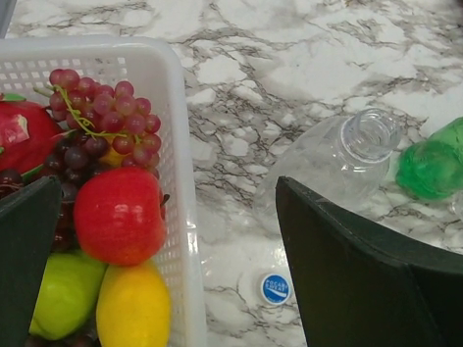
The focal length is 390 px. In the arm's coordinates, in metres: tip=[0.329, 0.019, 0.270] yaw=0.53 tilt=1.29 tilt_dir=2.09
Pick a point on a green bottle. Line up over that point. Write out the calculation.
Green bottle: at (453, 162)
Spot straight below the gripper: (165, 248)
Gap right in the image ≈ 0.247 m
Gap up in the image ≈ 0.070 m
Image right, in the arm's axes = (cos(yaw), sin(yaw)) = (cos(0.53), sin(0.53)) = (0.863, 0.506)
Image up, in the arm's axes = (-sin(yaw), cos(yaw)) = (-0.506, 0.863)
Move = gap right × image right + gap up × image up = 0.247 × (0.863, 0.506) + 0.070 × (-0.506, 0.863) = (0.178, 0.185) m
New position = tip + move = (0.329, 0.019) + (0.178, 0.185) = (0.507, 0.204) m
Distance to move = √(0.178² + 0.185²) = 0.257 m
Lined up to begin with (within 0.02 m)? 0.257 ≥ 0.02, so no
